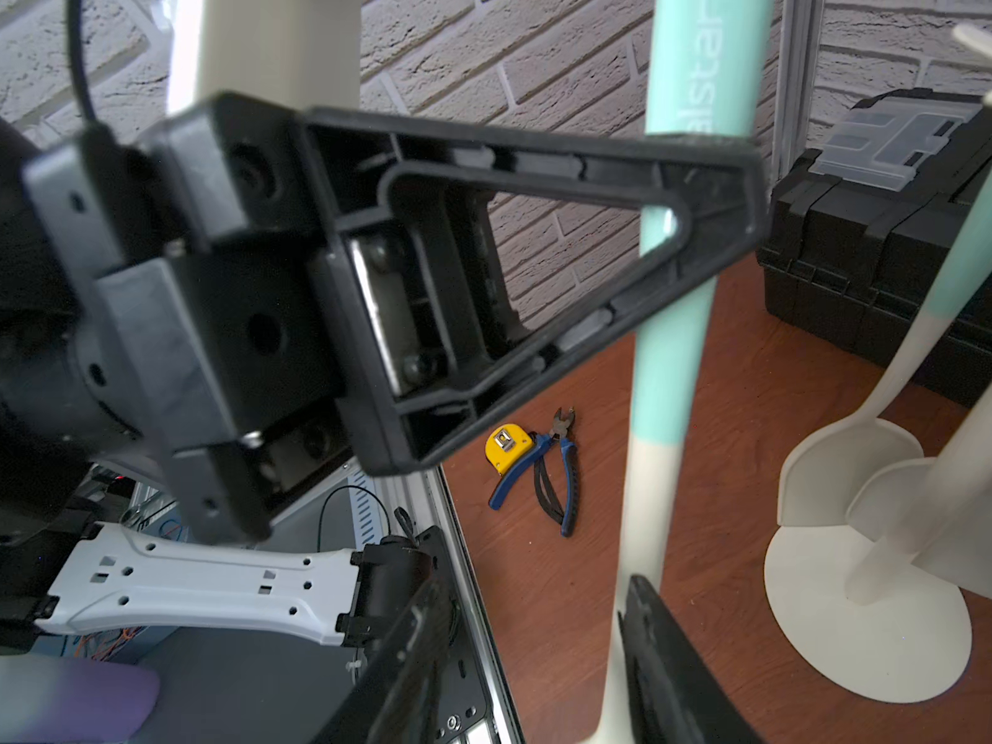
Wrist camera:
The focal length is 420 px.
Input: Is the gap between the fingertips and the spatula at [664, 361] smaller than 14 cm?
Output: Yes
